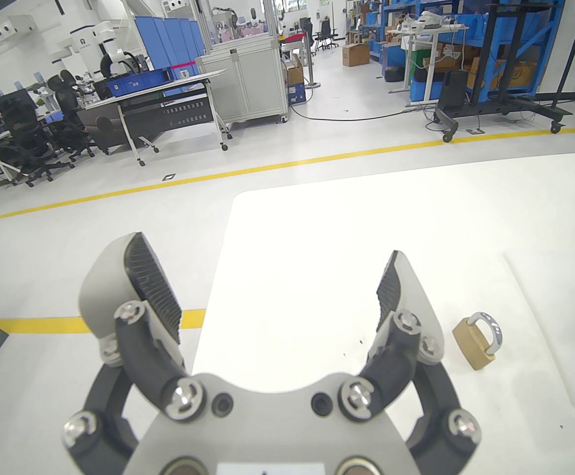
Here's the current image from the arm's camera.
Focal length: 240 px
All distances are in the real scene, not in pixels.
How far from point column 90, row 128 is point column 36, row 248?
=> about 6.1ft
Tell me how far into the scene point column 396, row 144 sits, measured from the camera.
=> about 6.9ft
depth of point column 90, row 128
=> about 9.0ft
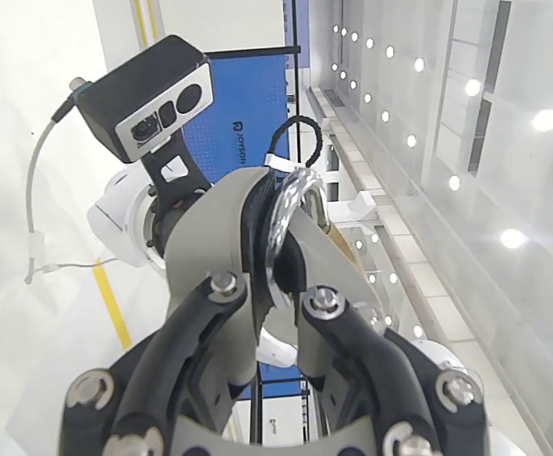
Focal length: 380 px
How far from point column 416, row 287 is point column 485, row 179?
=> about 6.2ft
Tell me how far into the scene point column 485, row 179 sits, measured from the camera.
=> about 16.2ft
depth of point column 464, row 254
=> about 17.6ft
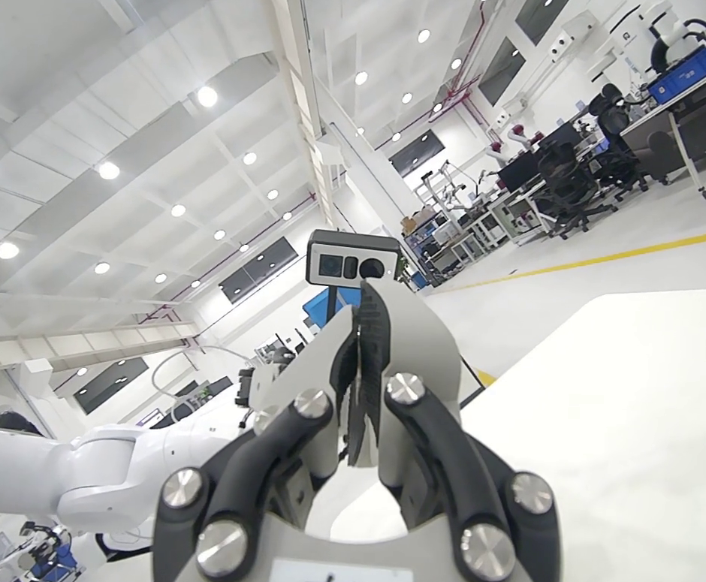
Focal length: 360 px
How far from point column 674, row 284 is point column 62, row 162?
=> about 14.8ft
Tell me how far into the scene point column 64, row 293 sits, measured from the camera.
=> about 15.1ft
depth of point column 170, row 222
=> about 16.2ft
